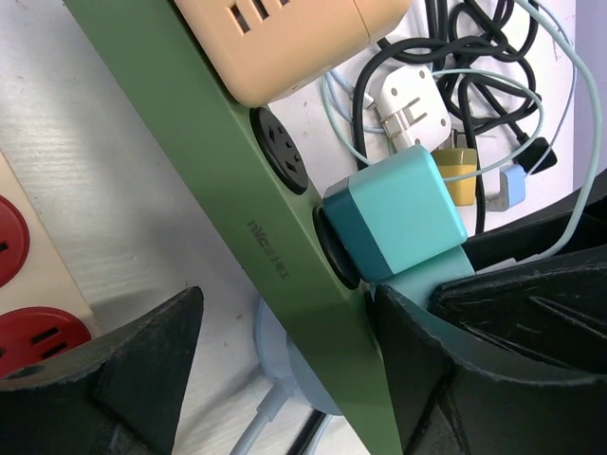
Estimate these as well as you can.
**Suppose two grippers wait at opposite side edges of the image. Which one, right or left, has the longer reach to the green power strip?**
Right.

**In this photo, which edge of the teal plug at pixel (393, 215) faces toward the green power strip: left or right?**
Left.

